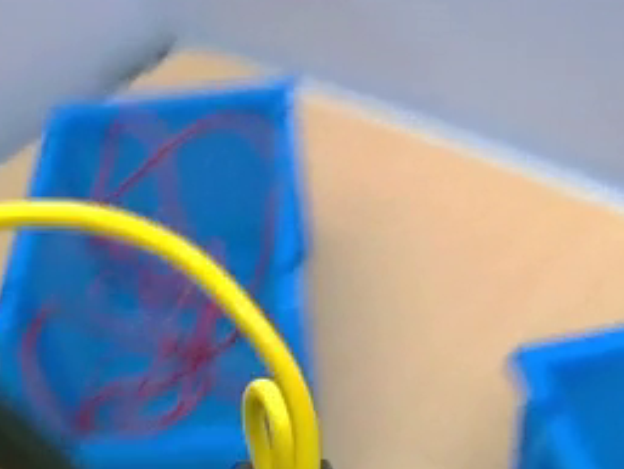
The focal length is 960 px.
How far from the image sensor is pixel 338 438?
1.714ft

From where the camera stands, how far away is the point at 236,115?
1.960 feet

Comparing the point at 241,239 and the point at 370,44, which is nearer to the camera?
the point at 241,239

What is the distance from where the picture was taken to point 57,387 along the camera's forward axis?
0.50m

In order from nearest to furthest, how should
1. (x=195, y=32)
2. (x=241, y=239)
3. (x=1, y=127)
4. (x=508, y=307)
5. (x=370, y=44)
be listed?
(x=508, y=307) → (x=241, y=239) → (x=370, y=44) → (x=1, y=127) → (x=195, y=32)

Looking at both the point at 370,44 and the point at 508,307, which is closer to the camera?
the point at 508,307

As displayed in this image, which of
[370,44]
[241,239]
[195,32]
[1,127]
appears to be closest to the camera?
[241,239]

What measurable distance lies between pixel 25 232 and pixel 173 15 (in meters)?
0.43

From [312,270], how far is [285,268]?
0.553 feet

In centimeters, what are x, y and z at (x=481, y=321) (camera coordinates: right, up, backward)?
(10.3, -5.3, -58.0)

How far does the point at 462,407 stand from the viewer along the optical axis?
0.53m

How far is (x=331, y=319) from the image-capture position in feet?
1.95

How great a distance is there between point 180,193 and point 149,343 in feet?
0.34

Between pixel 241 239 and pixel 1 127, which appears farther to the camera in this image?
pixel 1 127

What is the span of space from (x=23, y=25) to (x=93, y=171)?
0.25 meters

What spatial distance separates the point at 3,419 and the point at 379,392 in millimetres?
339

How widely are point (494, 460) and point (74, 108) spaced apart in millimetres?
327

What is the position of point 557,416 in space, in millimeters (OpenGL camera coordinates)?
(99, -73, -380)

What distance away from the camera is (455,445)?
509 millimetres

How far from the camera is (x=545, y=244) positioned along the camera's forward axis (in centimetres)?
62.8

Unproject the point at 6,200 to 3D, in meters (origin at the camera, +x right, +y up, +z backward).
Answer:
(-0.229, 0.024, -0.727)

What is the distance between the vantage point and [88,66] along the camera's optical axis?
2.852 feet

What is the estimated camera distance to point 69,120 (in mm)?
595
